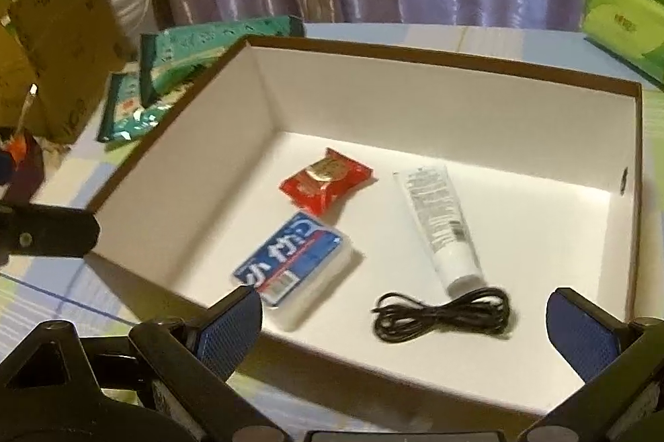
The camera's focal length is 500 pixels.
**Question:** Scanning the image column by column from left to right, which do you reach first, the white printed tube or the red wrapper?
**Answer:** the red wrapper

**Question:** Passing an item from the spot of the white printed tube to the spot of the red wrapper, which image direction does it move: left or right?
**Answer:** left

